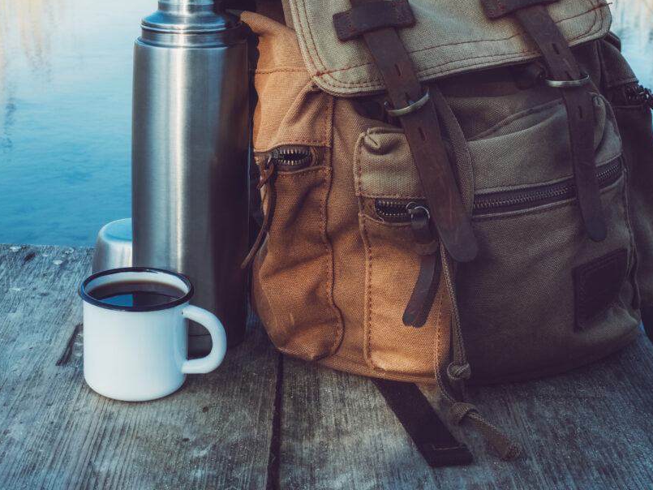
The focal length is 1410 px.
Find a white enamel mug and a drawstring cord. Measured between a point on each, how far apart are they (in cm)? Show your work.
White enamel mug: pixel (143, 337), depth ≈ 103.6 cm
Drawstring cord: pixel (462, 375), depth ≈ 104.3 cm
Difference across the image ≈ 23.8 cm
Depth difference = 104.3 − 103.6 = 0.7 cm
Distance = √(difference across the image² + depth difference²) = √(23.8² + 0.7²) = 23.8 cm
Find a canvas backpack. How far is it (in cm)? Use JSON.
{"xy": [444, 142], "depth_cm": 105.1}
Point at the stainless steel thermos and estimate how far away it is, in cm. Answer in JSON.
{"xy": [192, 143], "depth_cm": 109.3}
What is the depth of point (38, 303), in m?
1.243
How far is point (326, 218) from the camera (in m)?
1.066
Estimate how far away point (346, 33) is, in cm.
106.0
